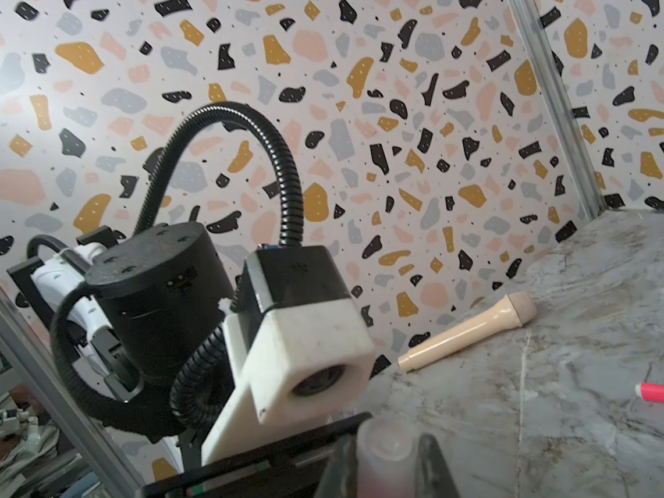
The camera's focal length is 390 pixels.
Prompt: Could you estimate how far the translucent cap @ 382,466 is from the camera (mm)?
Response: 77 millimeters

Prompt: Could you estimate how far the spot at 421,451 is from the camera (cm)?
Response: 7.7 centimeters

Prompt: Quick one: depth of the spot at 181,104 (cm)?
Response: 68.2 centimeters

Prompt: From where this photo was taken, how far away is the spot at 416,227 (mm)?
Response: 757 millimeters

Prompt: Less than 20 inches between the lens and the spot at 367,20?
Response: no

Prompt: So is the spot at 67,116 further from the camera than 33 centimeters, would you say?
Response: yes

